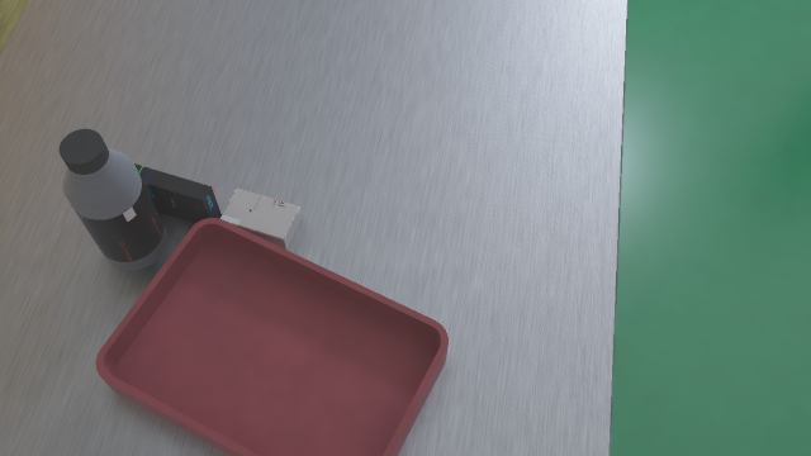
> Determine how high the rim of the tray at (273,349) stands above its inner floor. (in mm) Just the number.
25
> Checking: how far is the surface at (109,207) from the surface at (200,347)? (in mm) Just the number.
128
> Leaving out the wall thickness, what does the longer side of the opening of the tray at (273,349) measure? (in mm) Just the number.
216
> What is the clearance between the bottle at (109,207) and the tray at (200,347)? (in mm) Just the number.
23
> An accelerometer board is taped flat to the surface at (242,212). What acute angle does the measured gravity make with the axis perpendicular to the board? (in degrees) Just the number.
0
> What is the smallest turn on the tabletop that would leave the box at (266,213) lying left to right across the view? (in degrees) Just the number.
19
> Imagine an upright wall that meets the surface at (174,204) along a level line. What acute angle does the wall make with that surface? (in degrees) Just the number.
0
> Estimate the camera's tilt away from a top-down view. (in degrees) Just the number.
30
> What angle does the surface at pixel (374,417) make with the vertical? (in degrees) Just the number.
90
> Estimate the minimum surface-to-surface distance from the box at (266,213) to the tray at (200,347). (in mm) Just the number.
5
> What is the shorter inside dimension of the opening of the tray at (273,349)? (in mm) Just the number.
142
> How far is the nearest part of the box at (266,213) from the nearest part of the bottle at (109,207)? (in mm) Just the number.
46
